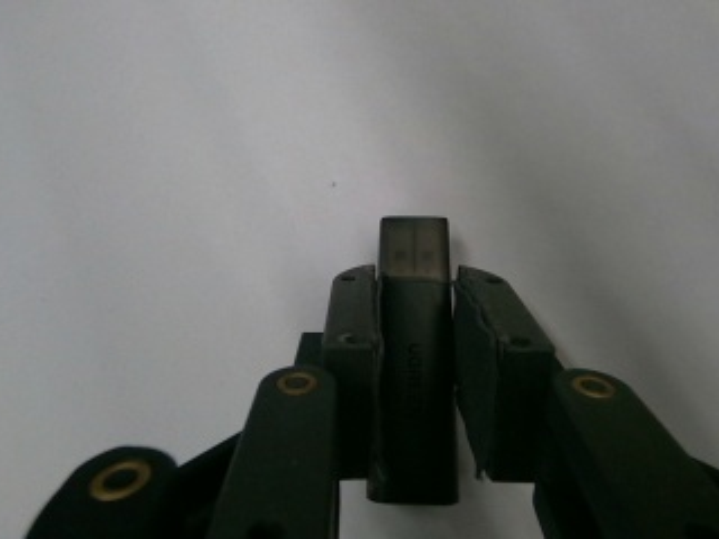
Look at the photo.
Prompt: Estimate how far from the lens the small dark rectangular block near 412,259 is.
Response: 9.2 cm

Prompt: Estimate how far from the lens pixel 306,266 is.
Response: 12.6 cm

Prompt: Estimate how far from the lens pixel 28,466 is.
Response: 11.8 cm

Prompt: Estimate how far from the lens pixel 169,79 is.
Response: 14.8 cm

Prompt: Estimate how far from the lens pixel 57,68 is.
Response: 15.4 cm

